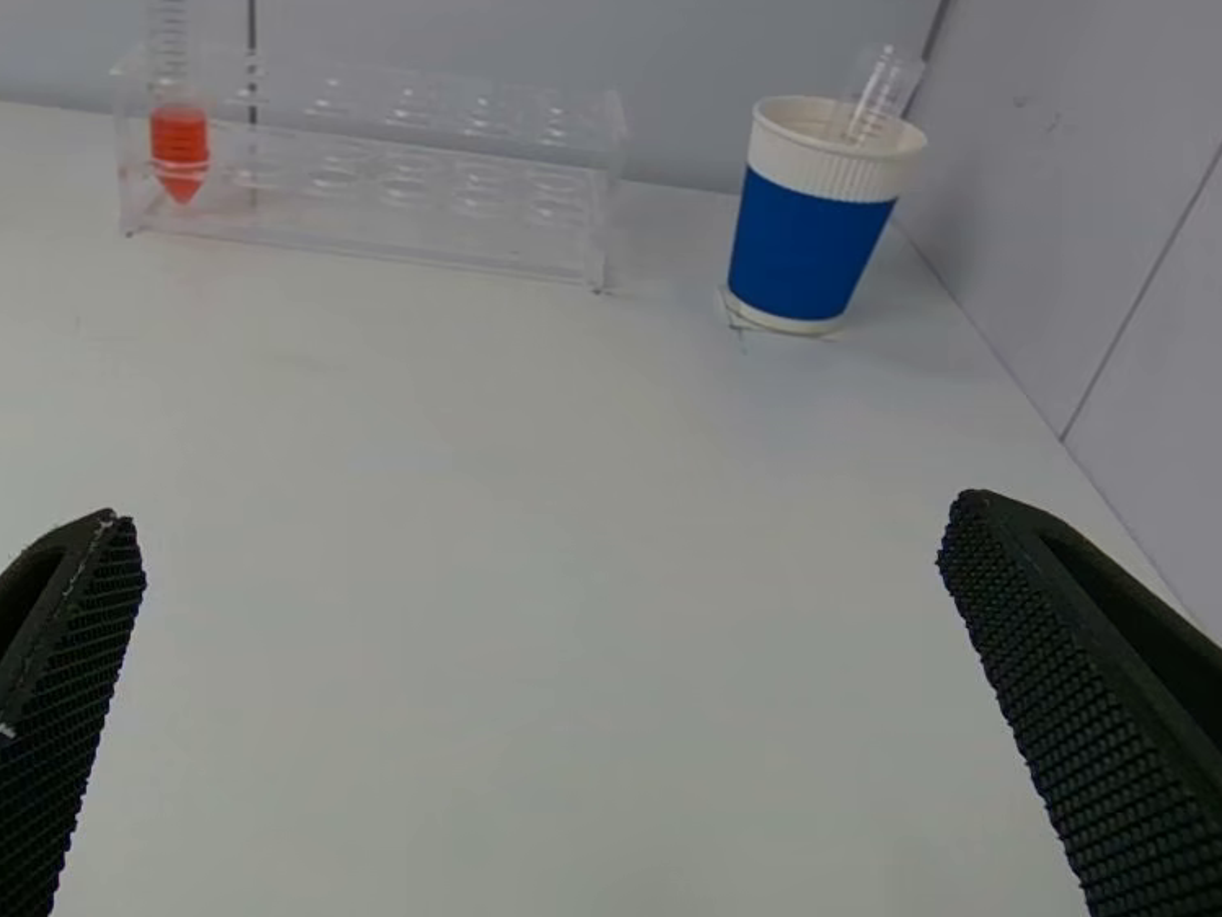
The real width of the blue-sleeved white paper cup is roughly 63 mm.
